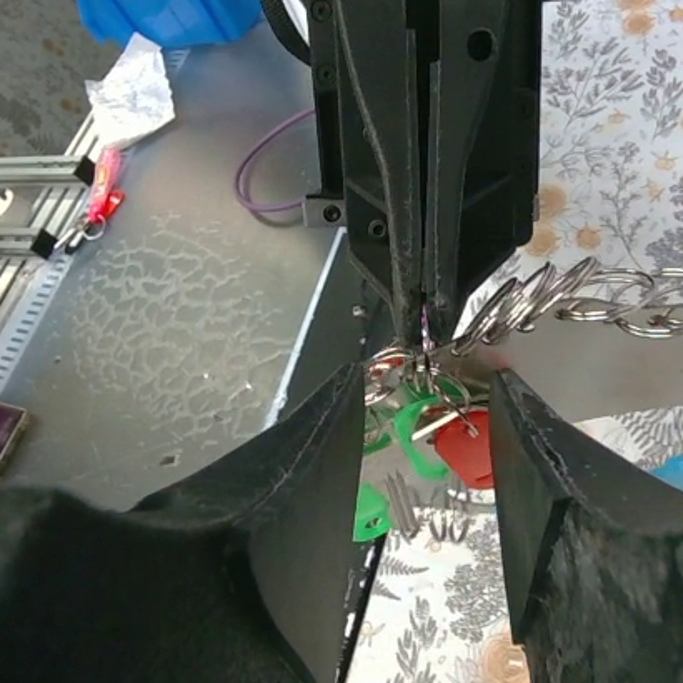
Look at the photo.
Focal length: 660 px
Query: Am I, at my fingertips, closer than 30 mm to the red key located at [465, 452]?
(A) Yes
(B) No
Result: A
